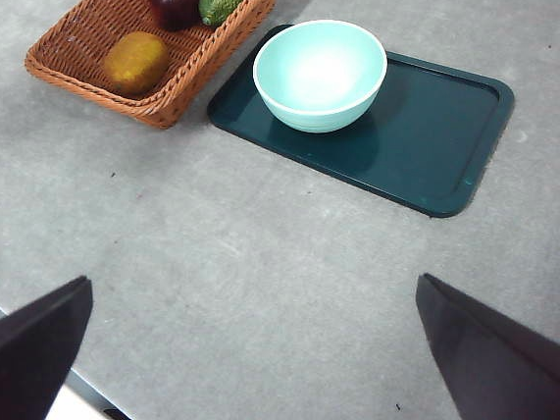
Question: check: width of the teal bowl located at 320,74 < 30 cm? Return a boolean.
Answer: True

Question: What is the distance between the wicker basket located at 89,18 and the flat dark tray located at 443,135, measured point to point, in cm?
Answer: 40.3 cm.

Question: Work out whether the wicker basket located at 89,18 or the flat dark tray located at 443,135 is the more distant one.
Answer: The wicker basket.

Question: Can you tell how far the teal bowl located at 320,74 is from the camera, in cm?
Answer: 45.2 cm.

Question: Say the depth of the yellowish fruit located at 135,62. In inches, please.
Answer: 17.7 in.

